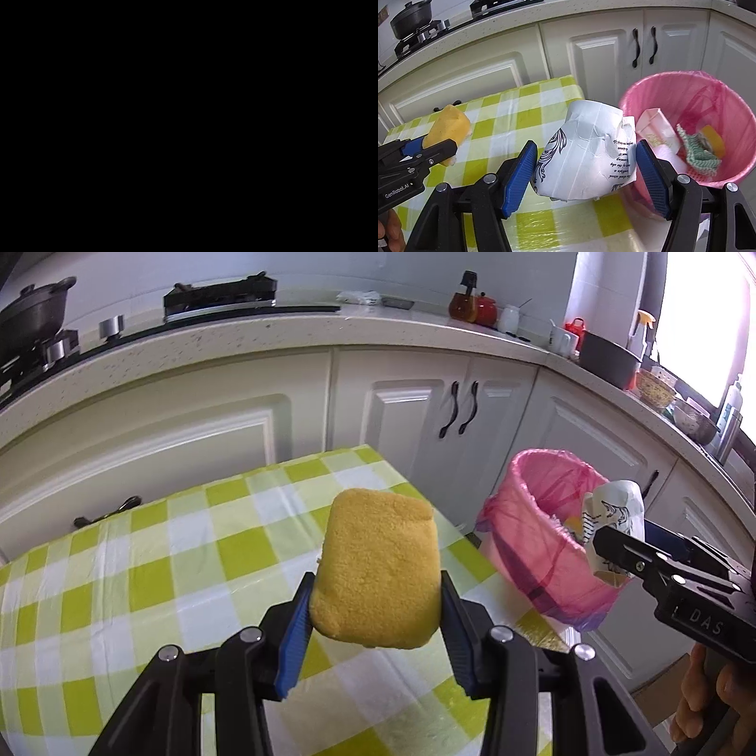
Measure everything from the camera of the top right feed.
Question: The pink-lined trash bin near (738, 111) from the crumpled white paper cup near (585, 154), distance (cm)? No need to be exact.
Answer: 30 cm.

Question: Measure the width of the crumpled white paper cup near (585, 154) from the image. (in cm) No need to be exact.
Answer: 6 cm.

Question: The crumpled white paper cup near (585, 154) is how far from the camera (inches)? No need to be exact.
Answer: 4 in.

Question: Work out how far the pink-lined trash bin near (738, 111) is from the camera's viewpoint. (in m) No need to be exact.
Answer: 0.23 m.

